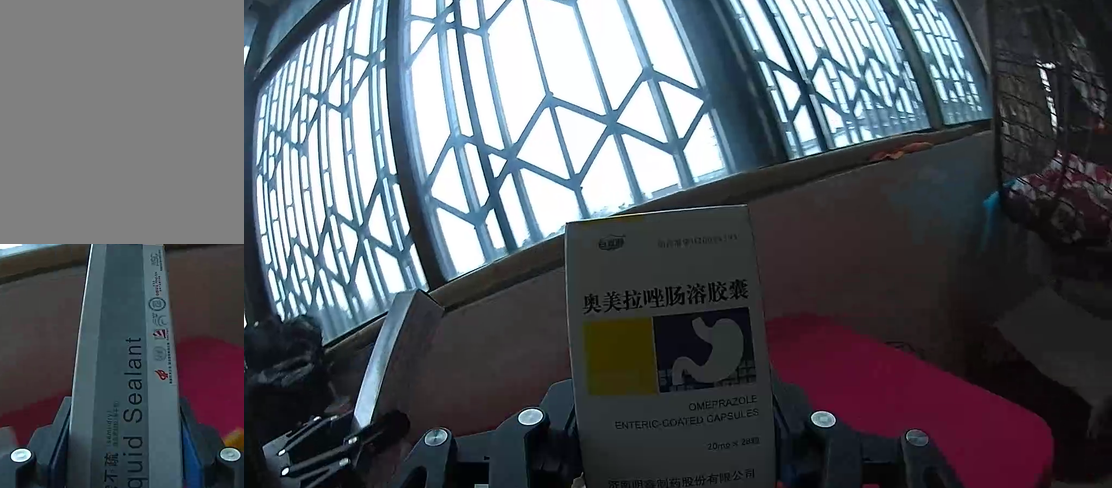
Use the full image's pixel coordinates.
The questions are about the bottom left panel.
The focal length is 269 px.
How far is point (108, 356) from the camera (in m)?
0.111
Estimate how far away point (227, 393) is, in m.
0.490
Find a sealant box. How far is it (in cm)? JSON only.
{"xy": [127, 411], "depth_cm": 9.8}
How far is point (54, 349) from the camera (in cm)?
55.7
